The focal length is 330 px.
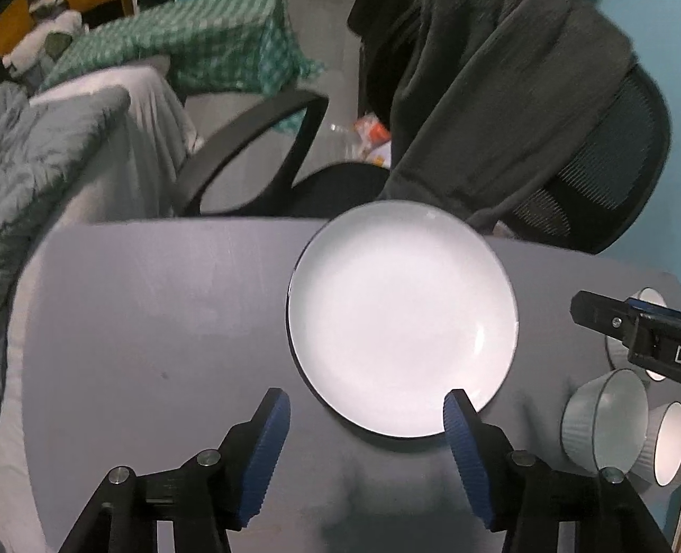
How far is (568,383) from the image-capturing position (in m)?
0.257

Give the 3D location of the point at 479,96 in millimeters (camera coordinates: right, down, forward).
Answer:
(179, -249, 363)

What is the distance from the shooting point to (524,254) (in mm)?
297

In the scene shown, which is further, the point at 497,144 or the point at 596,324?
the point at 497,144

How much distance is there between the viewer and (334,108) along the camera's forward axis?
4.021 feet

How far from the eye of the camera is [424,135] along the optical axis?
17.82 inches

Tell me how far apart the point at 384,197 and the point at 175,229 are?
36.3 cm

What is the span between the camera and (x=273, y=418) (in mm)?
97

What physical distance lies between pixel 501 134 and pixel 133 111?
0.859 m

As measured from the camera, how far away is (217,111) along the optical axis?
45.83 inches

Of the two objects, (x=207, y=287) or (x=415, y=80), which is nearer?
(x=207, y=287)

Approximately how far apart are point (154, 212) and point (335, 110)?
79.7 cm

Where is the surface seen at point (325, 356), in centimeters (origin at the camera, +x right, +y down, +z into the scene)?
(-1.1, 5.6, 22.6)

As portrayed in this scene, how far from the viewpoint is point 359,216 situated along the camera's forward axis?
0.239 meters

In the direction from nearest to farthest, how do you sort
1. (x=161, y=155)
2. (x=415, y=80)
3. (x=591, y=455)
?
(x=591, y=455) → (x=415, y=80) → (x=161, y=155)

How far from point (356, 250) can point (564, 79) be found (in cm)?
34.9

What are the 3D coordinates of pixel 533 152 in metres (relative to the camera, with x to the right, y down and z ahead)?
(0.262, -0.181, 0.374)

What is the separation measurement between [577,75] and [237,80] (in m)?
1.272

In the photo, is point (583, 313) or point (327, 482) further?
point (327, 482)

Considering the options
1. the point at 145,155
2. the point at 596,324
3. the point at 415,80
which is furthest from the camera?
the point at 145,155

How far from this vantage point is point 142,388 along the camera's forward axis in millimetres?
219

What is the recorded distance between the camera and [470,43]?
1.048 ft

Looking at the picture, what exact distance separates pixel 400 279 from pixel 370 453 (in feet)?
0.458
